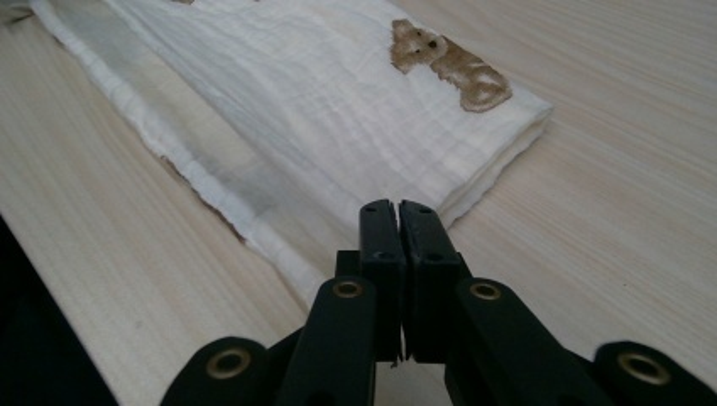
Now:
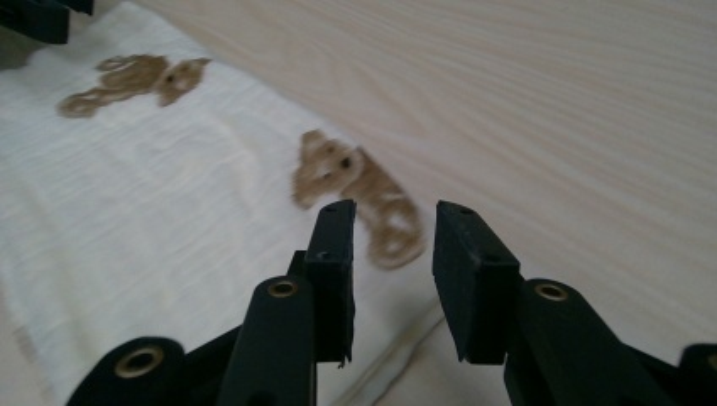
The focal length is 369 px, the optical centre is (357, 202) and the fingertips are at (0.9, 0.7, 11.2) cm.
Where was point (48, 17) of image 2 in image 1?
out of view
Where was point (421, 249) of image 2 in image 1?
[509, 95]
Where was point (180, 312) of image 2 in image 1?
[310, 133]
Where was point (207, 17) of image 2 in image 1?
out of view
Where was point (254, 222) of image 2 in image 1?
[362, 81]
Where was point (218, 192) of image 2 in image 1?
[325, 61]
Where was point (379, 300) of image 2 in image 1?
[475, 132]
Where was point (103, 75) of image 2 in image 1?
out of view
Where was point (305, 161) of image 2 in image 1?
[397, 40]
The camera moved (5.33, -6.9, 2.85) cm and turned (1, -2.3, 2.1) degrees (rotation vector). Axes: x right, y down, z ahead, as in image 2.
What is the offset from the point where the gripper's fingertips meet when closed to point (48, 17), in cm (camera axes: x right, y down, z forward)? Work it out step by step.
Same point in image 1: out of view, so can't triangulate
Depth: about 20.0 cm
Right of the camera: about -16.9 cm
Down from the camera: about -10.1 cm
Offset = (right, down, depth) - fingertips = (-16.9, -10.1, 20.0) - (0.9, 0.7, 11.2) = (-17.8, -10.8, 8.8) cm
Would the fingertips close on that exact spot? no
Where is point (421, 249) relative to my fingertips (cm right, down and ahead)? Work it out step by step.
Same point in image 1: (509, 95)
Lens distortion: small
Without the rotation = (509, 95) rotated by (-1, 2.3, -2.1) degrees = (522, 94)
Parallax in y = 94 - 249 = -155 px
Pixels from centre = 94 - 202 = -108 px
Depth = (focal length * move down - pixels from centre * move ahead) / parallax = (369 * (-6.9) - (-108) * 2.85) / (-155) = (-2546.1 - (-307.8)) / (-155) = -2238.3 / (-155) = 14.4 cm
Right of the camera = (x - centre x) * depth / focal length = (421 - 357) * 14.4 / 369 = 2.5 cm
Down from the camera = (y - centre y) * depth / focal length = (249 - 202) * 14.4 / 369 = 1.8 cm
Offset = (right, down, depth) - fingertips = (2.5, 1.8, 14.4) - (0.9, 0.7, 11.2) = (1.6, 1.1, 3.2) cm
Would the fingertips close on that exact spot? no
